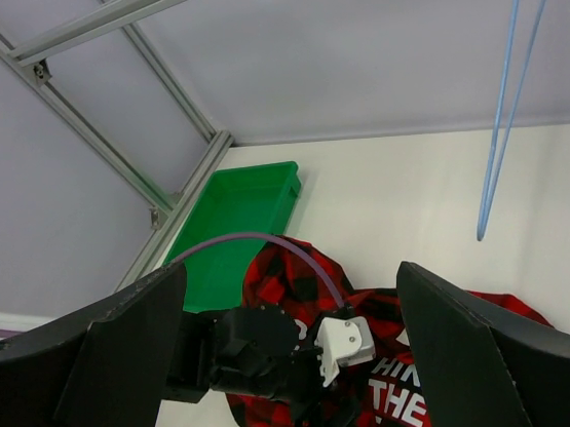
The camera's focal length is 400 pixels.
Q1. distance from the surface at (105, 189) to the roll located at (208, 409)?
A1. I can't spot any roll.

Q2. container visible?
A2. yes

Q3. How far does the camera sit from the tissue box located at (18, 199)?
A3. I can't answer that: there isn't a tissue box in the photo.

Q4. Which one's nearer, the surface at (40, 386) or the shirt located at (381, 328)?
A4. Closer: the surface at (40, 386)

